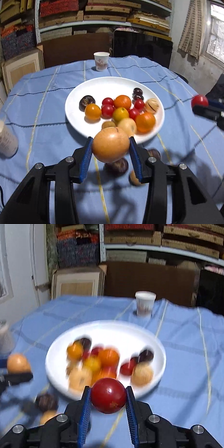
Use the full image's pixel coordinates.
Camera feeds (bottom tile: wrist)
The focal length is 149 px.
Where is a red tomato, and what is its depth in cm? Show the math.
Location: (108, 398)
Opposite edges: (108, 377), (108, 414)
Apparent size = 414 − 377 = 37 px
Real size ≈ 2.9 cm
Distance = focal length × real size / apparent size = 149 × 2.9 / 37 = 11.7 cm
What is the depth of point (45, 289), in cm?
150.1
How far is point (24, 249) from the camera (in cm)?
102.6
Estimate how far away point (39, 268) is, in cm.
129.6
